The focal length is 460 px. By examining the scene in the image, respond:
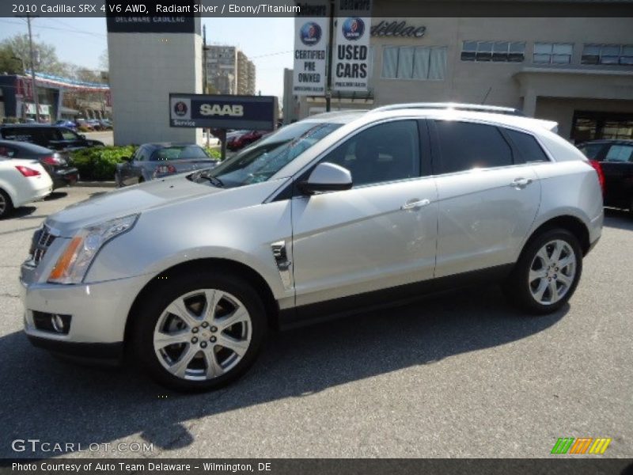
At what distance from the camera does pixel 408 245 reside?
10.8ft

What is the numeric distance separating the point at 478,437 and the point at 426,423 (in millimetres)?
281

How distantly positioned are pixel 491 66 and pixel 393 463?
31.3 m

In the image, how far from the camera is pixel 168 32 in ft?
54.4

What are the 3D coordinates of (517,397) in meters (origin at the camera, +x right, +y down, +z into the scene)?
(1.24, 0.99, 2.86)

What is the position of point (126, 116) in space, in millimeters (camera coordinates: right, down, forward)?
(-7277, -4615, 17609)

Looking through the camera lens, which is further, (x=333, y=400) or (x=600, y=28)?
(x=600, y=28)

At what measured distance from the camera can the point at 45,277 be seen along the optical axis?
2619mm

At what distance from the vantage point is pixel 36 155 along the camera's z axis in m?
10.7

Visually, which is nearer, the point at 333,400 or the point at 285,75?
the point at 333,400

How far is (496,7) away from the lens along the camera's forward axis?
28.7 meters

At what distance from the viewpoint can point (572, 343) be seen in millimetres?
3580

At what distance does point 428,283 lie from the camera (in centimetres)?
351

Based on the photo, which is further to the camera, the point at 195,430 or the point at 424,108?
the point at 424,108

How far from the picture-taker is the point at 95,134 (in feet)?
169

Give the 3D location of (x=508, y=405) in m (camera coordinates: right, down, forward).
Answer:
(1.15, 1.01, 2.77)

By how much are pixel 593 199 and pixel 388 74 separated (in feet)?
90.3

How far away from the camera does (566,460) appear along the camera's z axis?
7.65 feet

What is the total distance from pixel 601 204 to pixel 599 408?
7.55 feet

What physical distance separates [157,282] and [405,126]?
6.93ft

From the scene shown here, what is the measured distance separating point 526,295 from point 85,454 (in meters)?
3.45

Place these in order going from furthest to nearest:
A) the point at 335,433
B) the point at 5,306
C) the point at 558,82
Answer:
the point at 558,82 → the point at 5,306 → the point at 335,433

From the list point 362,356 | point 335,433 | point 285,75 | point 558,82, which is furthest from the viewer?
point 285,75
